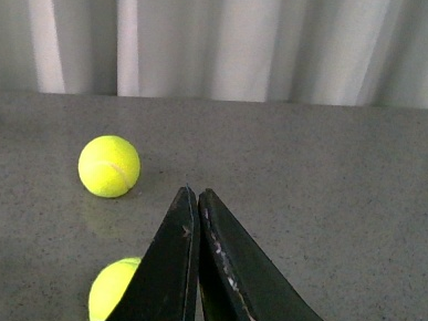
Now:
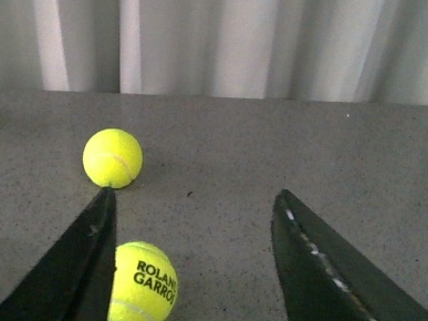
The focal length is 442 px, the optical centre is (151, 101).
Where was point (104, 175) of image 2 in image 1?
[100, 184]
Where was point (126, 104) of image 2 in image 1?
[123, 107]
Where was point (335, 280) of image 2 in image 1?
on the gripper
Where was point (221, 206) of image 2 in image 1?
hidden
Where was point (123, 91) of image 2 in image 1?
[120, 93]
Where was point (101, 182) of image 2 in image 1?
[97, 190]
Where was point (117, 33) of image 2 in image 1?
[115, 35]
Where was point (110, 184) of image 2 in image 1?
[106, 193]
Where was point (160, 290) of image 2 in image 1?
hidden
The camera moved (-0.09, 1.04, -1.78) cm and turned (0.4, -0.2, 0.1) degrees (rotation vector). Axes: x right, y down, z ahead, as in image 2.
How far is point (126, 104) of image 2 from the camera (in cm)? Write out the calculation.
Same point in image 1: (123, 107)
Lens distortion: small
Without the rotation = (123, 107) rotated by (-0.4, 0.2, -0.1) degrees = (125, 110)
Disparity in y = 110 - 104 = 6 px, too small to triangulate
Depth ≈ 69.7 cm
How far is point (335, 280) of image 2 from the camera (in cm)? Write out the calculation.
Same point in image 1: it moves with the camera, so can't triangulate
Depth ≈ 7.3 cm
